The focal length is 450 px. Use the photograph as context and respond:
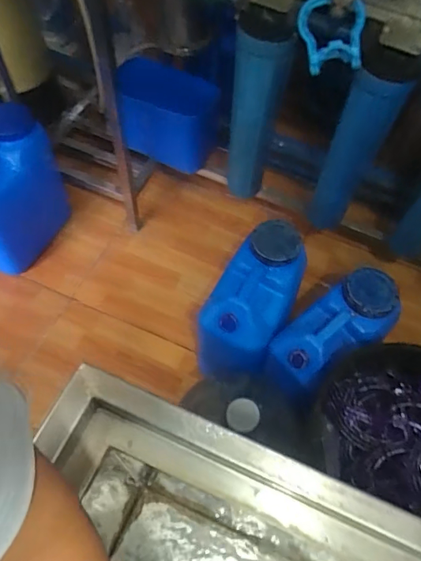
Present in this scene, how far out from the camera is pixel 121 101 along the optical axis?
128.3 cm

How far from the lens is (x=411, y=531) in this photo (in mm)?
366

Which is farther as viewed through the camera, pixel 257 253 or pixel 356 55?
pixel 257 253

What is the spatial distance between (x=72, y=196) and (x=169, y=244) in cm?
40.6

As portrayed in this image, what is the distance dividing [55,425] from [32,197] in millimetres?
1039

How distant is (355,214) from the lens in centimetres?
156.0

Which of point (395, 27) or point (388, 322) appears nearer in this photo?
point (395, 27)

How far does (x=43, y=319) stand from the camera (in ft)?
4.465

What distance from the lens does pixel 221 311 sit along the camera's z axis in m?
0.988

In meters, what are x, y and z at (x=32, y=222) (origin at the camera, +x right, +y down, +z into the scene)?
(-0.531, -0.175, 1.344)

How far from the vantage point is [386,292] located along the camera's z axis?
0.964 meters

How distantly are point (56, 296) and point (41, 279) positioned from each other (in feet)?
0.261

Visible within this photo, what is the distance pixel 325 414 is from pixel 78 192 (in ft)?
3.890

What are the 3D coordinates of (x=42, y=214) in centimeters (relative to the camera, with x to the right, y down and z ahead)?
(-51.0, -20.1, 136.7)

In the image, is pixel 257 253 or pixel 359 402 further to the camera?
pixel 257 253

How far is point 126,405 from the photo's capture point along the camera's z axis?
1.330 feet

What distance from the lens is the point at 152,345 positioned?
53.69 inches

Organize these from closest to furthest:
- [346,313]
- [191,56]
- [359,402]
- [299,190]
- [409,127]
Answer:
[359,402] < [346,313] < [191,56] < [409,127] < [299,190]

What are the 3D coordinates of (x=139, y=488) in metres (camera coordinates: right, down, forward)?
(-0.113, 0.333, 0.723)

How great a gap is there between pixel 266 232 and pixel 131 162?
0.625m

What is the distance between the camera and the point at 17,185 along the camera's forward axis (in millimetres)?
1217

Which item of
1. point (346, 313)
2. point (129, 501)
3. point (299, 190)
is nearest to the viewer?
point (129, 501)

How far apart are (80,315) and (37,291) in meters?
0.166
